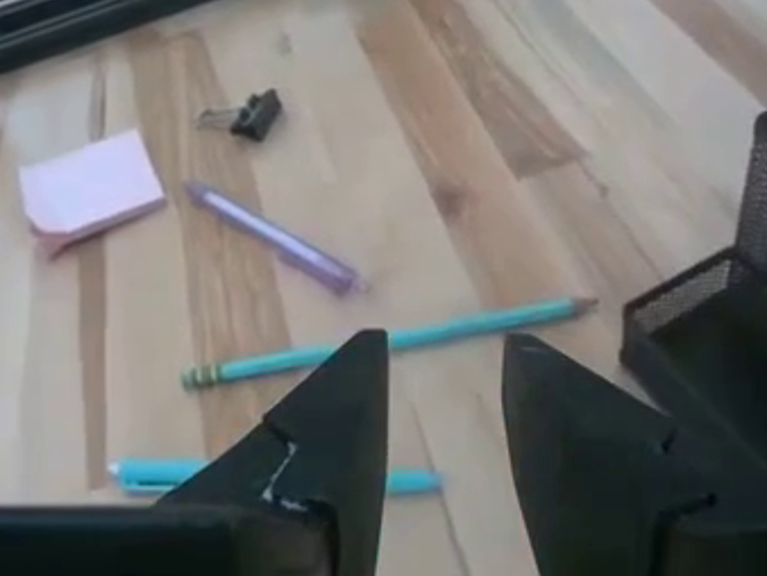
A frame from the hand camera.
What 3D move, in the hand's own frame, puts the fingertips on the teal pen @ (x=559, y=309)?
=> 67 mm to the right / 85 mm down / 188 mm forward
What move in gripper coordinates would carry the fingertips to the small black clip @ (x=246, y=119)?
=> 90 mm to the left / 35 mm down / 344 mm forward
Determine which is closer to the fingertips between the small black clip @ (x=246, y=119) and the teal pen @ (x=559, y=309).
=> the teal pen
